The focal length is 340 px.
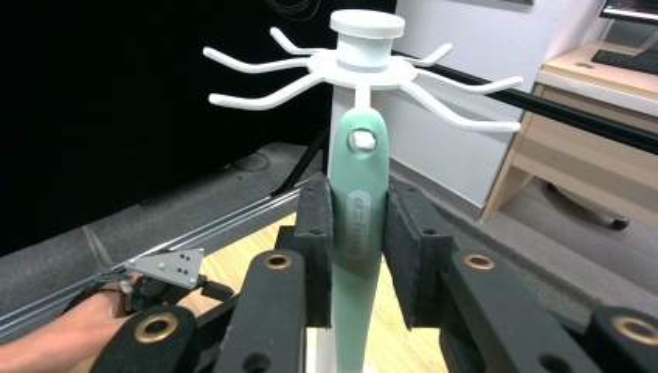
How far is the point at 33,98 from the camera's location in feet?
3.260

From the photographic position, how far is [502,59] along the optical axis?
124.2 centimetres

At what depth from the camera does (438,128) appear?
61.80 inches

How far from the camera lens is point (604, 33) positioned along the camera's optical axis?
5.010 ft

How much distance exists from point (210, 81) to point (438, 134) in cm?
103.3

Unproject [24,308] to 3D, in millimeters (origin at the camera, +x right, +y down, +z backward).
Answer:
(-1021, 410, -1125)

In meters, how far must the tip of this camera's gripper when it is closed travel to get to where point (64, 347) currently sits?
0.369

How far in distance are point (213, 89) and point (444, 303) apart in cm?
145.6

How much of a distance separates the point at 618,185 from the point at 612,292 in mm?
449

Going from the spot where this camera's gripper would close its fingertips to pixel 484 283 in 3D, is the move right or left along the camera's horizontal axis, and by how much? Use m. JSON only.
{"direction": "right", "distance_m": 0.020}

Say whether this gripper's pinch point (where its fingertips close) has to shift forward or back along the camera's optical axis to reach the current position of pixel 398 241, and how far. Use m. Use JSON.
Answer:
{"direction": "back", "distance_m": 0.023}

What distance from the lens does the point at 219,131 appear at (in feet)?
4.951

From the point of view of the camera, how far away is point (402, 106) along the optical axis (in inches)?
66.07

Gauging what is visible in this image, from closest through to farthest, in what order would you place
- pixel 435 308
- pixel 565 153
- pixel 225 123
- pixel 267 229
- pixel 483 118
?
pixel 435 308 < pixel 267 229 < pixel 565 153 < pixel 483 118 < pixel 225 123

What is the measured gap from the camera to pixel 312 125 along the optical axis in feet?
6.298

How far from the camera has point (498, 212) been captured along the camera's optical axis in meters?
1.651

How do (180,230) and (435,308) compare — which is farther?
(180,230)

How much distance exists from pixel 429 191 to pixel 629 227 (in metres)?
0.957

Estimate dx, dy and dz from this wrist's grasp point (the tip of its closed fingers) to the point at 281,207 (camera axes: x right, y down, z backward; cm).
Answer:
(-23.4, 9.6, -151.6)

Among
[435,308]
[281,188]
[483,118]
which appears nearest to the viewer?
[435,308]

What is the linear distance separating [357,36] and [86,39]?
48.09 inches

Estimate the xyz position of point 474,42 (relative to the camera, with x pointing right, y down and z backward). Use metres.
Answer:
(0.559, -0.550, -1.289)

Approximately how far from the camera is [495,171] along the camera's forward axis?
144.9cm

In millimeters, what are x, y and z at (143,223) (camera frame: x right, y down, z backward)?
(-806, 161, -1465)

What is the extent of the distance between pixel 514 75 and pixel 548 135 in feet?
0.860

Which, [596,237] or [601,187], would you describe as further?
[596,237]

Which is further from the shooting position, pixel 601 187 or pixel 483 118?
pixel 483 118
